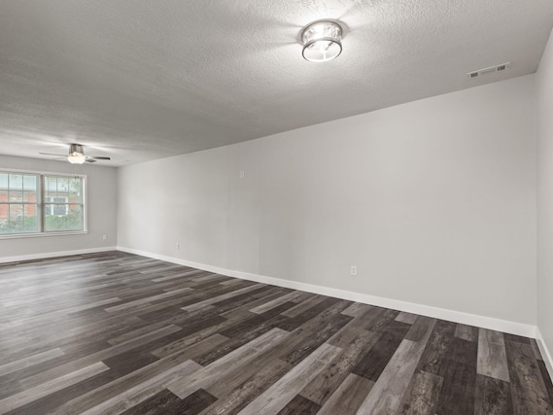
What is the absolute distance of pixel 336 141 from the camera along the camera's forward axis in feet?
13.3

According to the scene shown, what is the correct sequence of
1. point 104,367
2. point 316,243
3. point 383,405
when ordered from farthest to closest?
1. point 316,243
2. point 104,367
3. point 383,405

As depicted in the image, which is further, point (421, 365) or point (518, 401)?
point (421, 365)

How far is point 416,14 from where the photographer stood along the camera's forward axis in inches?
74.2

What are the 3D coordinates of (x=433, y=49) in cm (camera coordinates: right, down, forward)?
(123, -124, 230)

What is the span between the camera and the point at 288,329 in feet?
9.73

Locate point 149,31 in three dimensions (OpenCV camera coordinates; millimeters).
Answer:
(-887, -1222, 1955)

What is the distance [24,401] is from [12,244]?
6.36 metres

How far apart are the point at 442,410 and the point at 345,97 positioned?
2.88 metres

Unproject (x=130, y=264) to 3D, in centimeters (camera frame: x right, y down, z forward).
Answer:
(-320, 126, 615)

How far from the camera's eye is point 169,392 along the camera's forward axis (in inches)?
75.9

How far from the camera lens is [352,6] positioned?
1.79 meters

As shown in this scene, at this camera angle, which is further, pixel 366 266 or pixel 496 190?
pixel 366 266

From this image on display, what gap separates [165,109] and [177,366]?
283cm

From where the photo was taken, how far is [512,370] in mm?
2290

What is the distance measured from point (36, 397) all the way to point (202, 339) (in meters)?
1.25

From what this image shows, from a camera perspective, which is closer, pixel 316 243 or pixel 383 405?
pixel 383 405

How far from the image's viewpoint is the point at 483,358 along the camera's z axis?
2469mm

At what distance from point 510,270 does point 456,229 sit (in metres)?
0.59

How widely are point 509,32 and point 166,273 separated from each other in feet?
18.4

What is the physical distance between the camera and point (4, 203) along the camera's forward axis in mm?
6233

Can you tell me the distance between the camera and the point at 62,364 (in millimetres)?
2231

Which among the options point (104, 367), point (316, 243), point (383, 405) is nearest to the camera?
point (383, 405)
